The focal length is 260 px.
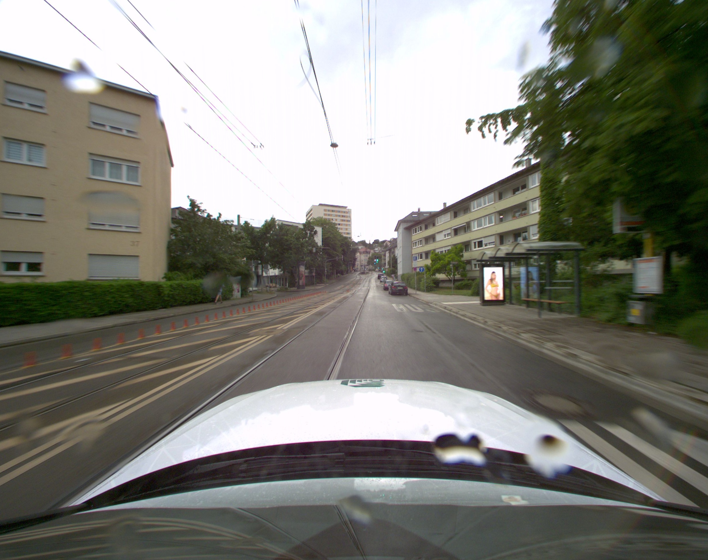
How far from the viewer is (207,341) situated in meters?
6.89

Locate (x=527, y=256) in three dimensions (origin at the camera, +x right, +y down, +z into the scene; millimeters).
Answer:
(7768, -987, 12239)

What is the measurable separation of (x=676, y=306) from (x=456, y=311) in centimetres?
644

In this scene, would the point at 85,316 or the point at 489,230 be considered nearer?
the point at 85,316

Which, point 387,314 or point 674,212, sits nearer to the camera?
point 674,212

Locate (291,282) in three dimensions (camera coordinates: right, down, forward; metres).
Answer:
(-14.88, 0.89, 57.98)

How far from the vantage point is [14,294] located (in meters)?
9.60

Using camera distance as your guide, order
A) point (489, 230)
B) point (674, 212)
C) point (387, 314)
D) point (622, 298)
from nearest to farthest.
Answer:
point (674, 212)
point (622, 298)
point (387, 314)
point (489, 230)

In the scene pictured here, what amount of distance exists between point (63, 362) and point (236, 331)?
11.9ft

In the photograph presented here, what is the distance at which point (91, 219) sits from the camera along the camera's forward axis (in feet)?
47.9

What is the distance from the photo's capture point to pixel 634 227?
6739mm

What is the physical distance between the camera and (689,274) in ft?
24.8

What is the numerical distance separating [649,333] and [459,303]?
8.58 m

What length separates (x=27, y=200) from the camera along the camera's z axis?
13.4 m

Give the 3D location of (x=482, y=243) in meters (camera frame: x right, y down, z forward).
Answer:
(17.80, -4.93, 38.12)

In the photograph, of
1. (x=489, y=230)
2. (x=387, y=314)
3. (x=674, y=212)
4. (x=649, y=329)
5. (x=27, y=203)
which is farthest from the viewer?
(x=489, y=230)

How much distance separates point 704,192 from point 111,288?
64.3ft

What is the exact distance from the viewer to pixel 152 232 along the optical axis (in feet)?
52.1

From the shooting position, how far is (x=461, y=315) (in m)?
11.3

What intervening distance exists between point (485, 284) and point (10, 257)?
23767 millimetres

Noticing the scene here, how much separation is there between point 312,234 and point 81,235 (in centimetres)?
4378

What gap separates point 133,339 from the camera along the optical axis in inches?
294

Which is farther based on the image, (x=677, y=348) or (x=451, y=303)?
(x=451, y=303)
